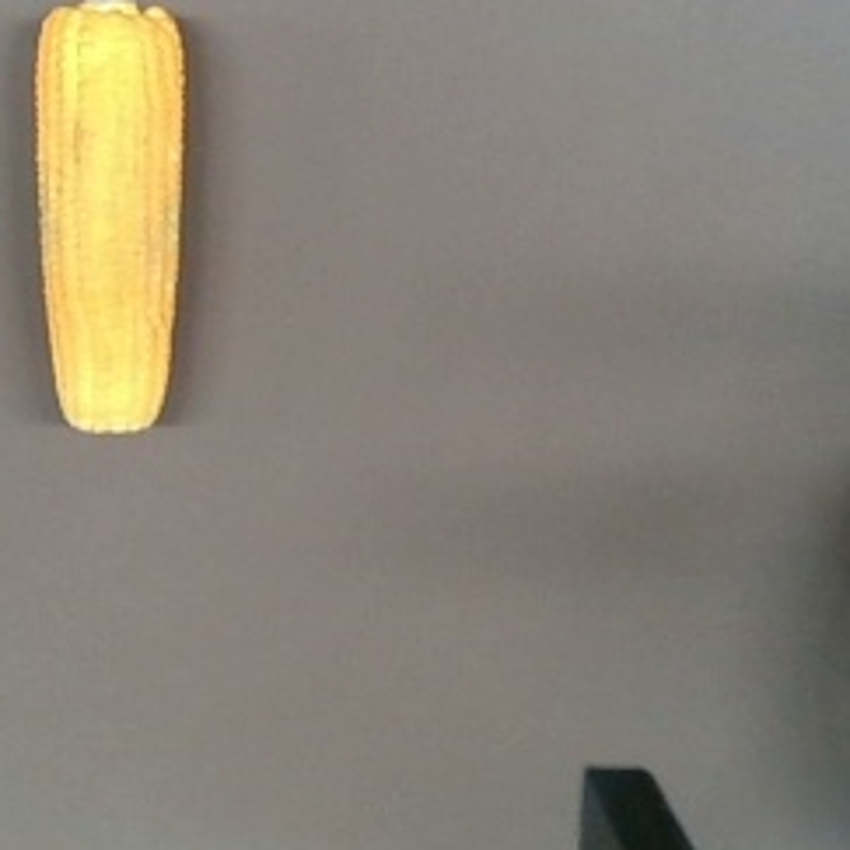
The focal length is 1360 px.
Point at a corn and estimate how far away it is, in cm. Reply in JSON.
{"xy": [110, 57], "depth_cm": 45.9}
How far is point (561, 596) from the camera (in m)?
0.554
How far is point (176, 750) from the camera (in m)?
0.565
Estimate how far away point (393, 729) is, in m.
0.565
